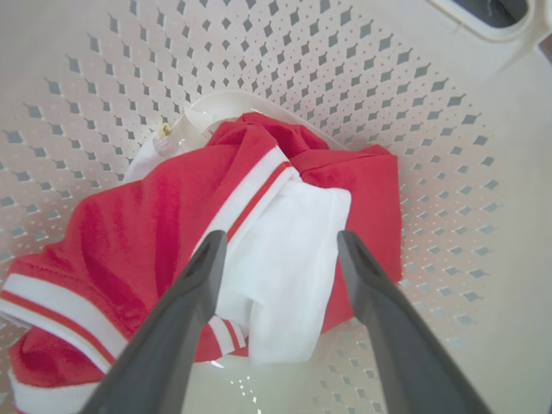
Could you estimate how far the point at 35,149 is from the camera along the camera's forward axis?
0.393 ft

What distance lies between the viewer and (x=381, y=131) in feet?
0.57

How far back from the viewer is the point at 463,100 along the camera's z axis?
13.1 centimetres

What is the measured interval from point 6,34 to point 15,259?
0.333 feet

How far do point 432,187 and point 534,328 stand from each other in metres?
0.09

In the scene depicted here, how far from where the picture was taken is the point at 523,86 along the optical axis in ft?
0.36

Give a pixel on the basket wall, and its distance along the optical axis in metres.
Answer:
(324, 69), 0.159 metres

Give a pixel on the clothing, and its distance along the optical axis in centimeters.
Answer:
(151,229), 14.3 centimeters

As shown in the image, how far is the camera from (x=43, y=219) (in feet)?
0.47

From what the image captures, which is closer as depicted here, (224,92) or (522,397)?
(522,397)

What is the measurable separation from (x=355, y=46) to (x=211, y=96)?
0.339 feet

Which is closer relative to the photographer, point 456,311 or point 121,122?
point 456,311

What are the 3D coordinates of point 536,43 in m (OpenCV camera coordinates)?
(0.103, -0.065, 0.100)

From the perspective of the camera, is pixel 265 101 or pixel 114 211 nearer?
pixel 114 211

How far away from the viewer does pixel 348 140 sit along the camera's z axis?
194mm

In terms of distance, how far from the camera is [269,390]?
195 millimetres

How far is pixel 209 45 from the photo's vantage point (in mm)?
162

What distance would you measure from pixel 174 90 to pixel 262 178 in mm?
101

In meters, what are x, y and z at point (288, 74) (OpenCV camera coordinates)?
(0.008, -0.083, 0.172)
